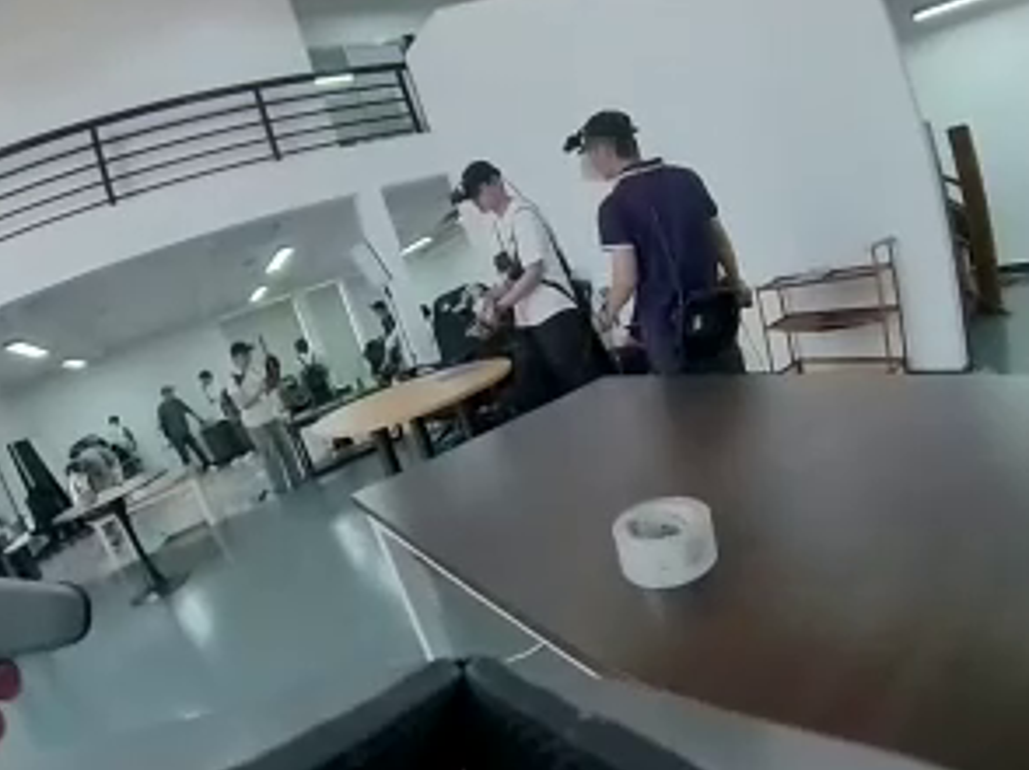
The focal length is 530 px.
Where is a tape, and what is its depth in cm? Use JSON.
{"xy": [666, 544], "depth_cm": 53.6}
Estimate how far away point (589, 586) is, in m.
0.592
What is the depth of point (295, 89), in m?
4.650
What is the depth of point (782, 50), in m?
2.271
